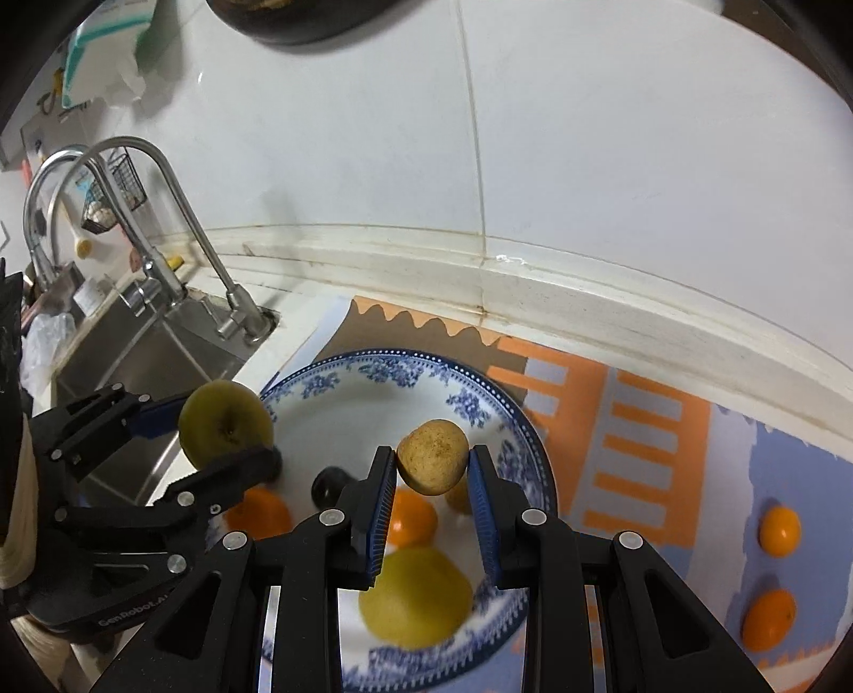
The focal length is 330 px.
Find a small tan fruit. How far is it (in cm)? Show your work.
Pixel: (433, 453)
Opposite edges: (404, 481), (464, 434)
Size in pixels = √((464 − 404)² + (481 − 434)²) = 76 px
Real size ≈ 2.8 cm
Distance = focal length × real size / size in pixels = 330 × 2.8 / 76 = 12.2 cm
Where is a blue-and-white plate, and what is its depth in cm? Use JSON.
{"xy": [353, 403], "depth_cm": 21.4}
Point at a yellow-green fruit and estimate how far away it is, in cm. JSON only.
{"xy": [223, 417], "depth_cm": 12.8}
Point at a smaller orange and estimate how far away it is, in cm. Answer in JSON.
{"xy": [413, 525], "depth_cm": 14.0}
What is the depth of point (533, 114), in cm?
13.8
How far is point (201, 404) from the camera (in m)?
0.122
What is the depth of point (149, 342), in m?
0.371
